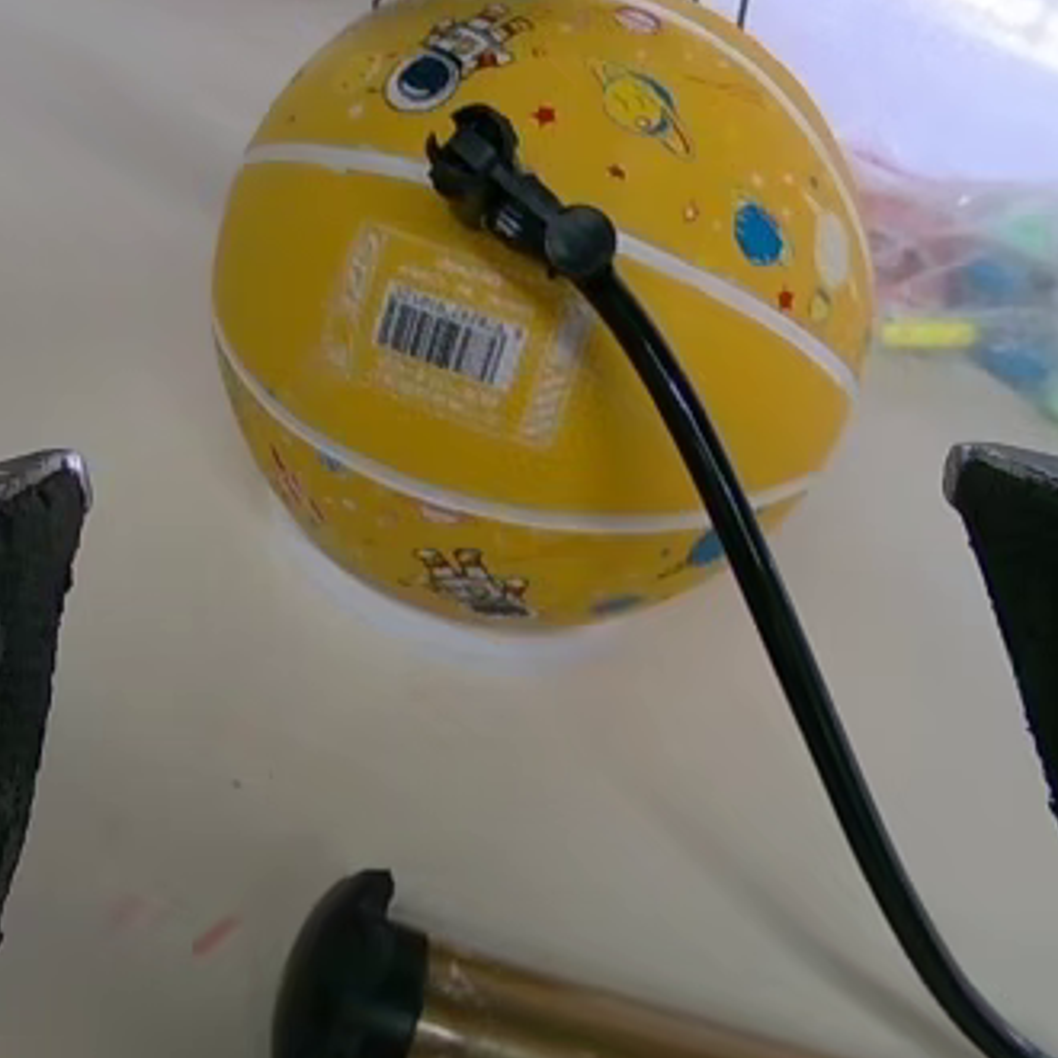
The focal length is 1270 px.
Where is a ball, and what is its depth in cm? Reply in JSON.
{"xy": [444, 418], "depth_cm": 27.7}
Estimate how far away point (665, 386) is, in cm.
24.6
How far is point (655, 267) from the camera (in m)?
0.265
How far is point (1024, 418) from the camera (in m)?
0.540
